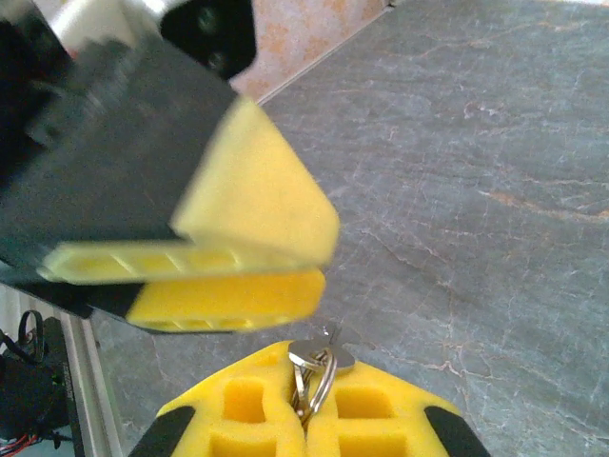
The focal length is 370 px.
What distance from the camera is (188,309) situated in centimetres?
11.6

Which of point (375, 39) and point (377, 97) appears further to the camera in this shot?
point (375, 39)

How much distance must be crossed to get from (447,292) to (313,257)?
0.25m

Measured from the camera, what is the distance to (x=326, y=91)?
0.54 meters

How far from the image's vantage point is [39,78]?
0.09m

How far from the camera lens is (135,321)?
0.386ft

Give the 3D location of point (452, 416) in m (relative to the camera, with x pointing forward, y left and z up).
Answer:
(0.061, -0.024, -0.032)

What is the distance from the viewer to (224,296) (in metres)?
0.12

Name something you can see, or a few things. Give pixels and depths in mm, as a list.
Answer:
- key (322, 359): 82 mm

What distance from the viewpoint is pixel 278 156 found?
85mm

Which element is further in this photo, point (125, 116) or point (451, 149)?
point (451, 149)

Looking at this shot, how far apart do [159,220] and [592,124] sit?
426 mm

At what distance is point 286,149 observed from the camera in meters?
0.09

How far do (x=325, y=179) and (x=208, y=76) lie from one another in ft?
1.14

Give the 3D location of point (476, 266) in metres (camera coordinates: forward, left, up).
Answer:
(0.309, -0.140, -0.034)

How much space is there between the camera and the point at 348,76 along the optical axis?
0.54 meters

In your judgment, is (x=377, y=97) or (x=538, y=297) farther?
(x=377, y=97)

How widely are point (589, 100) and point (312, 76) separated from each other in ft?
1.18
